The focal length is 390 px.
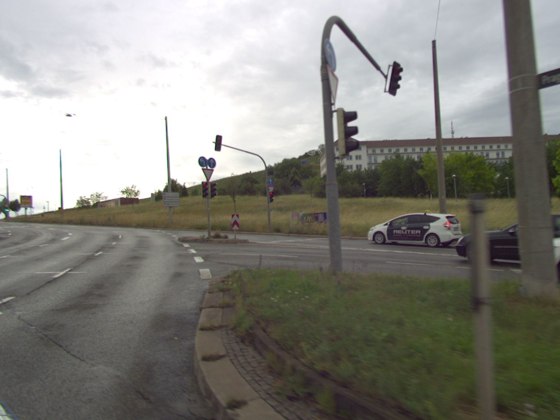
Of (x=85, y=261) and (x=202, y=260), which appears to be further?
(x=85, y=261)

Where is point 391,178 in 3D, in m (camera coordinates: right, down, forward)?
(22.84, -6.20, 78.39)

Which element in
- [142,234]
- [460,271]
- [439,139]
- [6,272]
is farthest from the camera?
[142,234]

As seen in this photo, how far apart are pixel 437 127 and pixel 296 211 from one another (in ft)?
104

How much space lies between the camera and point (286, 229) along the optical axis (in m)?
28.0

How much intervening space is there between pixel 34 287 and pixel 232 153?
19376 millimetres

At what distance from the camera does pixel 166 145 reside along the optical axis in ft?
141

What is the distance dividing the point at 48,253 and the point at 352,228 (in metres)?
17.8

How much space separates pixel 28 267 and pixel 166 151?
1226 inches

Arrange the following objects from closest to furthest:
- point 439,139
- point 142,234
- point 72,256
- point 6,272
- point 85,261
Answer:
1. point 6,272
2. point 85,261
3. point 72,256
4. point 439,139
5. point 142,234

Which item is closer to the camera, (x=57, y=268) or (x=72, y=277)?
(x=72, y=277)

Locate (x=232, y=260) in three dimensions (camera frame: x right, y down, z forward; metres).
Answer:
(-1.60, 1.69, 13.35)

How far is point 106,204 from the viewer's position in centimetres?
7804

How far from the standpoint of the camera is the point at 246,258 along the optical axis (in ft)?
47.5

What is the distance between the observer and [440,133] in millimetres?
21175

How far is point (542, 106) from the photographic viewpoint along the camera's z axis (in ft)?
16.3

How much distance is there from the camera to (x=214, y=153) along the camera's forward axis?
26169 millimetres

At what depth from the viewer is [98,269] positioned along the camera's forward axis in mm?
12275

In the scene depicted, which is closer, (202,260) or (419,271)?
(419,271)

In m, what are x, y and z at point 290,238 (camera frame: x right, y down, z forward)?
(0.76, 1.97, 27.55)

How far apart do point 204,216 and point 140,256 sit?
43.7 metres

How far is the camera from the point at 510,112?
16.9 feet

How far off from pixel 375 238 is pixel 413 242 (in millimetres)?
2069
